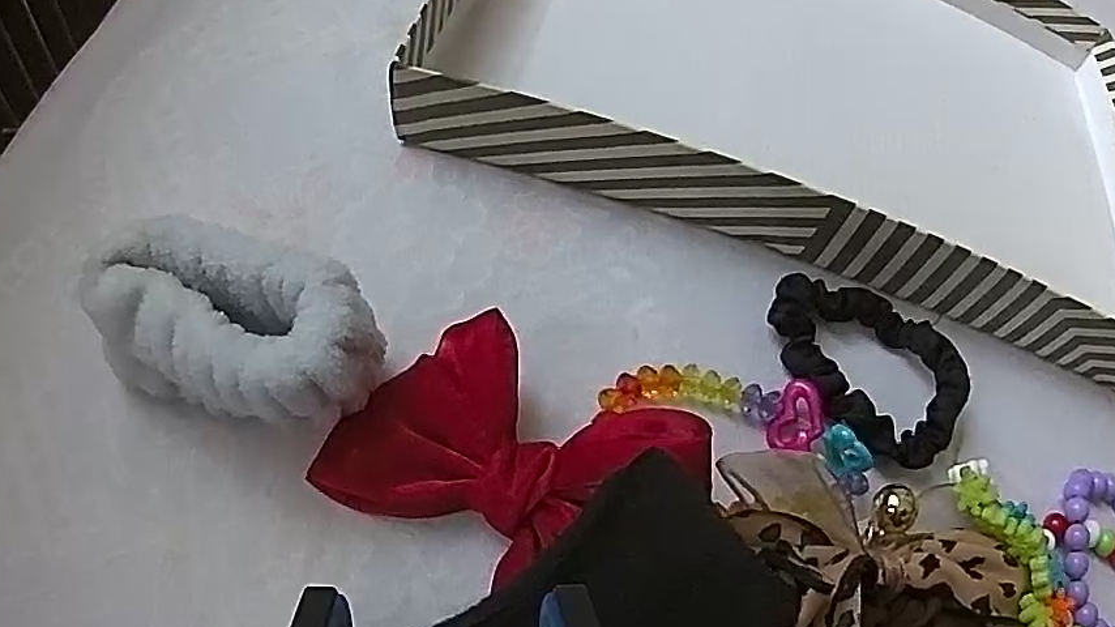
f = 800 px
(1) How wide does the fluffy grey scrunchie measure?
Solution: ~45 mm
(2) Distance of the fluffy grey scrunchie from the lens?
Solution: ~192 mm
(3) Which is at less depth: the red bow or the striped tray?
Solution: the red bow
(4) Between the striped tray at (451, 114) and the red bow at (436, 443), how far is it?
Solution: ~112 mm
